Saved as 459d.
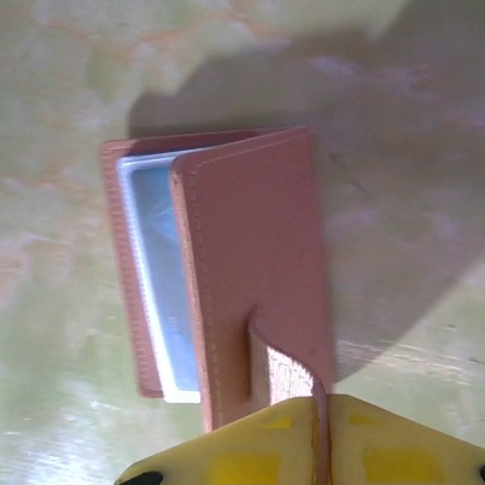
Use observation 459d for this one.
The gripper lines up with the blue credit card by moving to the left.
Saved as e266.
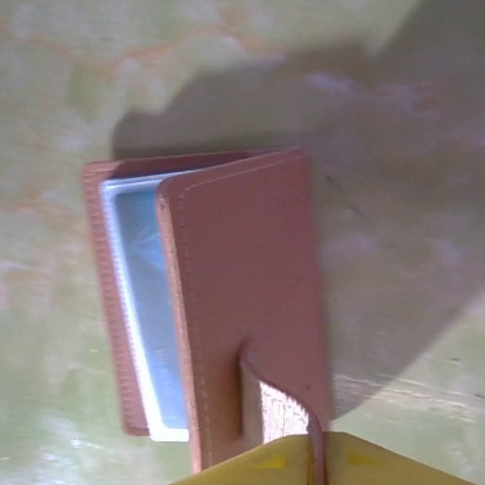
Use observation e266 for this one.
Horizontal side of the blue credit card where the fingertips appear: right
